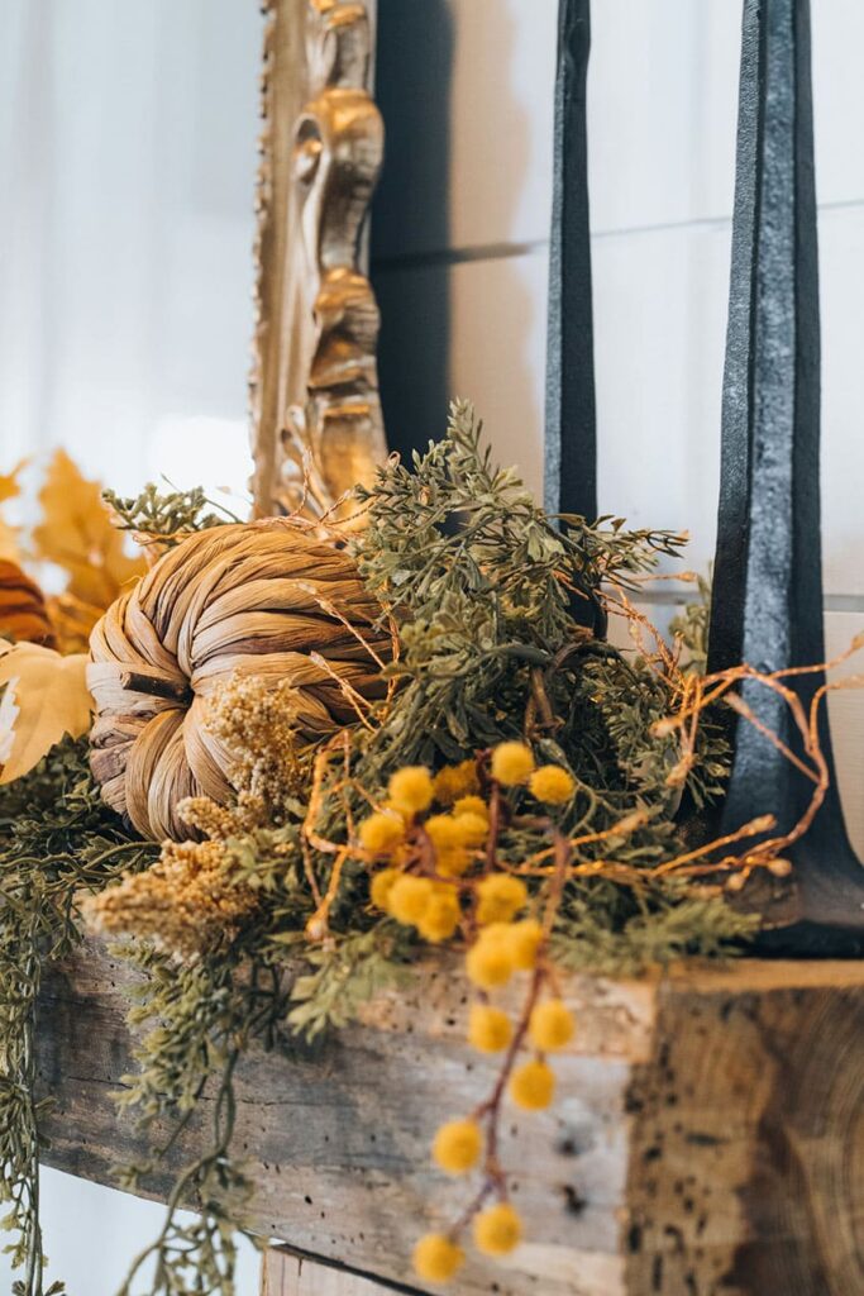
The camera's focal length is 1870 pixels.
Of the cluster of yellow berries seen at column 491, row 957 and the yellow autumn leaf seen at column 82, row 535, nearest the camera position is the cluster of yellow berries.
In this image, the depth of the woven raffia pumpkin seen at column 220, row 643 is roughly 69cm.
